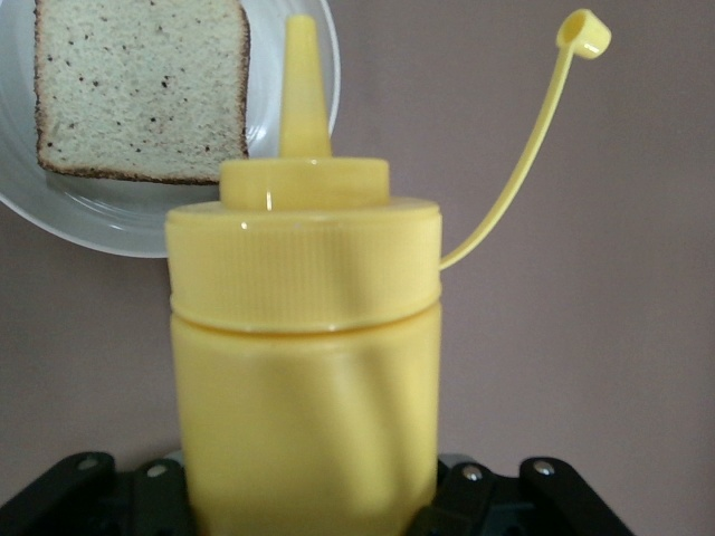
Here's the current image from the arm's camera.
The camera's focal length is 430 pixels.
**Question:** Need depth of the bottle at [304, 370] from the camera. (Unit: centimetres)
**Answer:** Depth: 7.3 centimetres.

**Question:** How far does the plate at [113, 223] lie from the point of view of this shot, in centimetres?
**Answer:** Maybe 23.6 centimetres.

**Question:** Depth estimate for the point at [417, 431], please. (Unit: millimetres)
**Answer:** About 97 millimetres from the camera.

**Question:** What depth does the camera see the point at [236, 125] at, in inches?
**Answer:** Somewhere near 9.4 inches.

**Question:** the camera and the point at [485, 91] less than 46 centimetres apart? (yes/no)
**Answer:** yes

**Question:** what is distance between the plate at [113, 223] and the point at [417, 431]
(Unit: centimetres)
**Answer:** It's about 21.3 centimetres.

